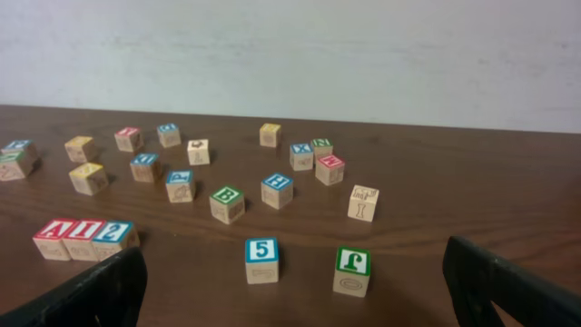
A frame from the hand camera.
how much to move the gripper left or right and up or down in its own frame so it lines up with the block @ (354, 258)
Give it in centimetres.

In the end effector's frame, pointing the fingers straight at the block @ (354, 258) calls for a shift of 6 centimetres to the right and 12 centimetres down.

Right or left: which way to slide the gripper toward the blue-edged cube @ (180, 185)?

To reach the blue-edged cube @ (180, 185), the hand has to go left.

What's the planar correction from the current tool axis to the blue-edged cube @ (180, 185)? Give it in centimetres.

The alignment correction needed for the blue-edged cube @ (180, 185) in gripper coordinates is 14 centimetres to the left and 11 centimetres down.

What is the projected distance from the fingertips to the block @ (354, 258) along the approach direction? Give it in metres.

To be level with the block @ (354, 258), the gripper must still advance 0.14 metres.

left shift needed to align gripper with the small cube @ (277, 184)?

Yes

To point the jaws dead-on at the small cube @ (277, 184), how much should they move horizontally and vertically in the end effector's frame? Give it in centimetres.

To line the gripper up with the small cube @ (277, 184) in its own frame, it should move 1 centimetre to the left and 11 centimetres down.

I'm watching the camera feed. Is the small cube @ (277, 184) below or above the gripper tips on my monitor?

In the image, the small cube @ (277, 184) is above the gripper tips.

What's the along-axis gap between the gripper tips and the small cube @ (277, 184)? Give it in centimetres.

The gripper's remaining advance to be level with the small cube @ (277, 184) is 25 centimetres.

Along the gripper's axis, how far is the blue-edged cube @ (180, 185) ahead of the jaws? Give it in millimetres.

Projected onto the approach axis, the distance from the fingertips to the blue-edged cube @ (180, 185) comes to 249 millimetres.

